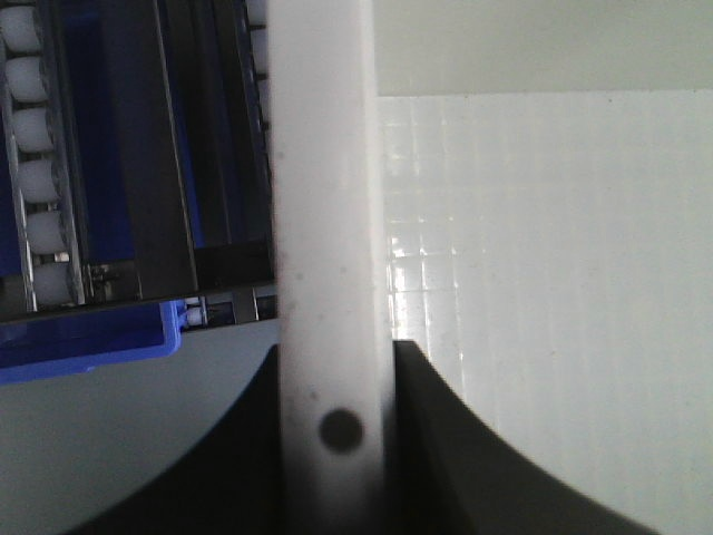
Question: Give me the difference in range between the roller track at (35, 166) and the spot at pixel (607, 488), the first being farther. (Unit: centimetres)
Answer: 7.5 cm

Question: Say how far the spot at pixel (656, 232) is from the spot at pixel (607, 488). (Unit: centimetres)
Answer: 14.5 cm

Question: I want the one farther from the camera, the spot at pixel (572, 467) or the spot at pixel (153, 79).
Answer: the spot at pixel (153, 79)

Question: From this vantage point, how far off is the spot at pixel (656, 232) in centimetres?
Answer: 31.8 cm

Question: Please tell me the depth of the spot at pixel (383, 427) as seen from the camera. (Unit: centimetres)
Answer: 8.1 cm

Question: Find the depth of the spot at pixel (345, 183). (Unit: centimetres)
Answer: 8.3 cm

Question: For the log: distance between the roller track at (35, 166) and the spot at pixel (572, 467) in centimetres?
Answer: 38.1 cm

